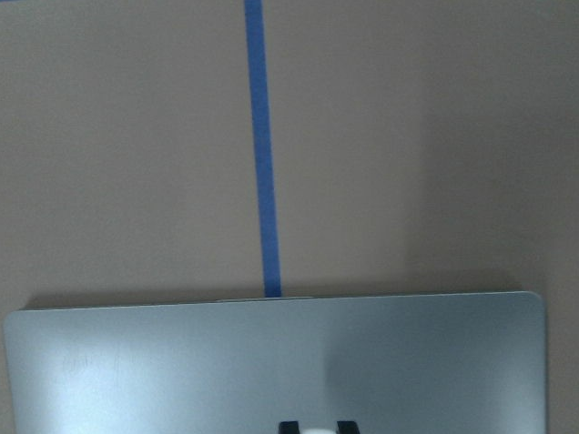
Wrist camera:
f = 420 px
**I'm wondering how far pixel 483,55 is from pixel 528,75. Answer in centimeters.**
I'd say 2.5 cm.

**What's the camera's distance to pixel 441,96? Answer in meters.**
0.217 m, roughly.

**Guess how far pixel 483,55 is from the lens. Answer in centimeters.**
That's 21.5 cm.

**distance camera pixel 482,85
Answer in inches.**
Around 8.5 in.

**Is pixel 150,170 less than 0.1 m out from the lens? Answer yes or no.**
no

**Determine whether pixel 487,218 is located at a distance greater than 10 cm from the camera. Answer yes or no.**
yes

